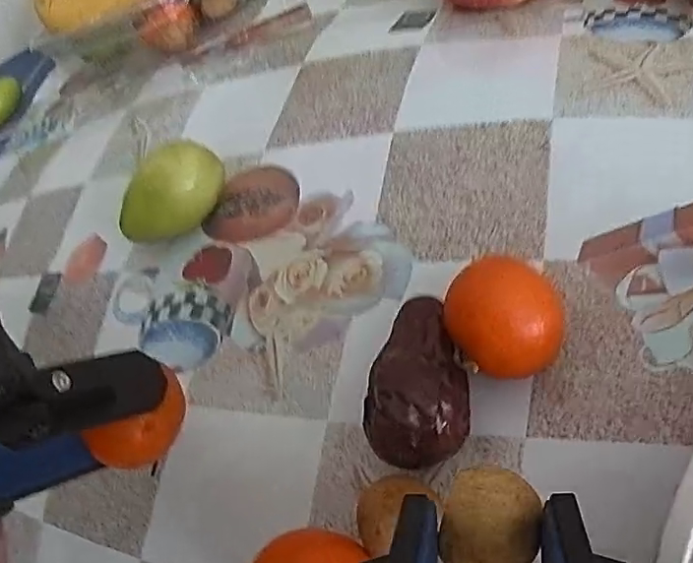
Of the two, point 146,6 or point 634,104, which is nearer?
point 634,104

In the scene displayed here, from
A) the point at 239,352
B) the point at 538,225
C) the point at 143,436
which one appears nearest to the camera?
the point at 143,436

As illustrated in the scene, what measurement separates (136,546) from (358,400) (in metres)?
0.106

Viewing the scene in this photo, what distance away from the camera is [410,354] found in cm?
17.3

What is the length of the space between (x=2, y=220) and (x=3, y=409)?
321mm

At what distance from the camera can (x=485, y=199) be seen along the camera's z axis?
221mm

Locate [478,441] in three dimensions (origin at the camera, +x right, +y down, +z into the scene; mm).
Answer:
(40, 49, 177)

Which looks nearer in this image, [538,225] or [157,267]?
[538,225]

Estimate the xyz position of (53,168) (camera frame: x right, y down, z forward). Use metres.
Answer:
(-0.210, -0.083, 0.388)

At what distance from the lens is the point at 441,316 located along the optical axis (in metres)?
0.184

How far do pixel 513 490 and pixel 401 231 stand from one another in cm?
13.1

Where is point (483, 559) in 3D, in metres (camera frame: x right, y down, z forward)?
(0.026, 0.057, 0.111)

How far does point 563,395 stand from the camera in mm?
174

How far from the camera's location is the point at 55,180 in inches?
14.79

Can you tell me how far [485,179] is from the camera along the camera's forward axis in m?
0.224

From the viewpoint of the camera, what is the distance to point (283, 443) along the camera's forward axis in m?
0.205

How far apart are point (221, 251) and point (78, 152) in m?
0.189

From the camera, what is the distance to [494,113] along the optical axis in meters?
0.238

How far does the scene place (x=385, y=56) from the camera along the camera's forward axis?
290mm

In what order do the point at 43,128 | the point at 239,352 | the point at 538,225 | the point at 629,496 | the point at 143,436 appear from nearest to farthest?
the point at 629,496, the point at 143,436, the point at 538,225, the point at 239,352, the point at 43,128

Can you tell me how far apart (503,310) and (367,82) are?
164mm

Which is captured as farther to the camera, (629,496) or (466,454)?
(466,454)

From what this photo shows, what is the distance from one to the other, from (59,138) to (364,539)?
38.8 centimetres
